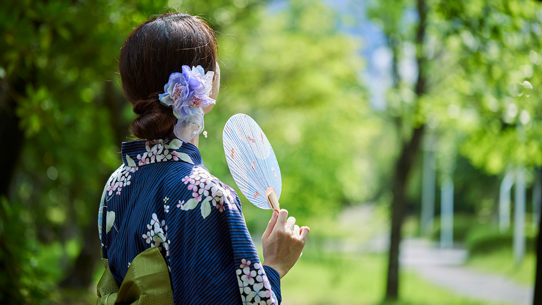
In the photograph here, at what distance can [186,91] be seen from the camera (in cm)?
116

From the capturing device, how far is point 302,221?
1212 centimetres

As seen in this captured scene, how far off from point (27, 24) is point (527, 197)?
21.4 metres

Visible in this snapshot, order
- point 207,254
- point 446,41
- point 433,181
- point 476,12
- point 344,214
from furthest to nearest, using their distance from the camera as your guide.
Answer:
point 344,214, point 433,181, point 446,41, point 476,12, point 207,254

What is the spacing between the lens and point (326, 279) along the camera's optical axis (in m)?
11.0

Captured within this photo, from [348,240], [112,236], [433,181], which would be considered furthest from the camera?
[433,181]

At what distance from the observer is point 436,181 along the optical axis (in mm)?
28297

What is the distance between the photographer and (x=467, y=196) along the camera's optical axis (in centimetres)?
2438

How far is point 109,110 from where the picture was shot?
21.8ft

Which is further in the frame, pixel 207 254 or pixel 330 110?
pixel 330 110

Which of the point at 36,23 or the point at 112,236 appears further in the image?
the point at 36,23

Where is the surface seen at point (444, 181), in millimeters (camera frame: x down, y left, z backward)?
(1381, -8169, -22312)

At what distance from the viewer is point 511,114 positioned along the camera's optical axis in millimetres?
4273

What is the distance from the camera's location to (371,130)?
14.6 m

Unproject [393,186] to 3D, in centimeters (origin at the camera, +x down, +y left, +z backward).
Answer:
(55, -197, -765)

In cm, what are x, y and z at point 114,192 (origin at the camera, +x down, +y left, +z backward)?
(11, 45, -135)

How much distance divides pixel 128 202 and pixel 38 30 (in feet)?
7.80

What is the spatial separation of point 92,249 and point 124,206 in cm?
600

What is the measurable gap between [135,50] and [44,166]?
4.12 meters

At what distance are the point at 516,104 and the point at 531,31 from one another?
31.1 inches

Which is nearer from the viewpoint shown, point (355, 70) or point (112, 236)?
point (112, 236)

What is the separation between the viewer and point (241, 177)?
4.61 feet

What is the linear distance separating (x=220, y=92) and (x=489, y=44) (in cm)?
637
